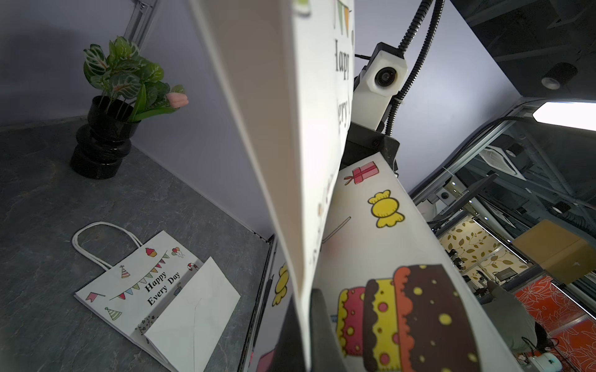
**Question:** What's the z-distance of the black vase at (104, 138) from the camera? Spell it out.
**Answer:** forty-nine centimetres

**Question:** What's the z-distance of the spot at (176, 128) from the camera? Spell it out.
**Answer:** seventy centimetres

**Question:** What's the z-distance of the spot at (387, 282) from the camera? Spell it out.
**Answer:** nine centimetres

**Question:** What's the z-distance of the spot at (96, 248) from the camera? Spell it out.
**Answer:** forty-four centimetres

**Question:** What's the z-distance of the spot at (374, 336) from the camera? Spell it out.
**Answer:** eight centimetres

**Question:** What's the z-distance of the spot at (209, 258) from the camera? Spell it out.
**Answer:** fifty-six centimetres

**Question:** Say the depth of the spot at (65, 325). Spell it out.
**Answer:** thirty-four centimetres

